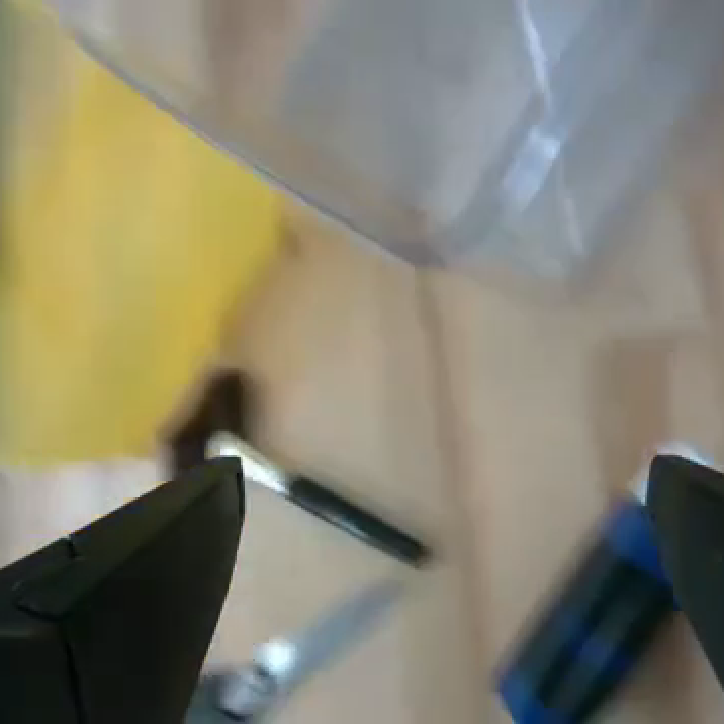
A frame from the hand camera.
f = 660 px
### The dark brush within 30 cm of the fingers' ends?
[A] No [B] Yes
B

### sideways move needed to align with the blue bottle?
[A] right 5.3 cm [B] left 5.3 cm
A

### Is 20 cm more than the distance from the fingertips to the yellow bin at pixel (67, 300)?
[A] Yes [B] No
B

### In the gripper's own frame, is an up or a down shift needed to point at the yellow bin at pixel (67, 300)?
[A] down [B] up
A

